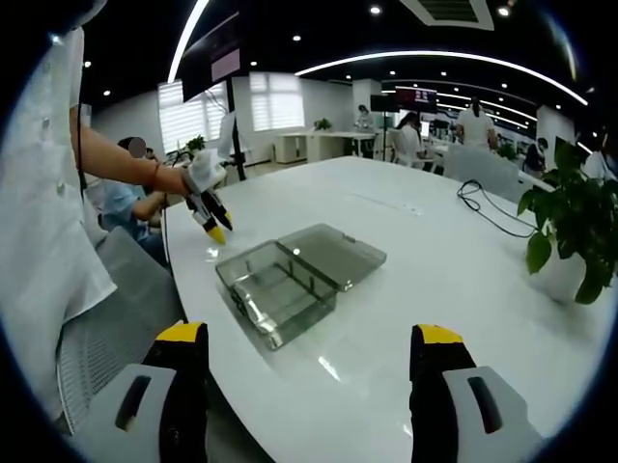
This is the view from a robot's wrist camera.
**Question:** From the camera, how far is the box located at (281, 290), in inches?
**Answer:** Around 12.2 in

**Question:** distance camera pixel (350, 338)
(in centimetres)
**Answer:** Around 23.1 cm

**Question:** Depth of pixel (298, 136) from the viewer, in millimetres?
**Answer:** Around 4514 mm

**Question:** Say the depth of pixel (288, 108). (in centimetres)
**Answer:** Around 488.1 cm

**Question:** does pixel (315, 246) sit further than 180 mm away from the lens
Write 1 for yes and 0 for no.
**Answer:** 1

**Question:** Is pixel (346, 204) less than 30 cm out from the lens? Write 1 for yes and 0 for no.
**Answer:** 0

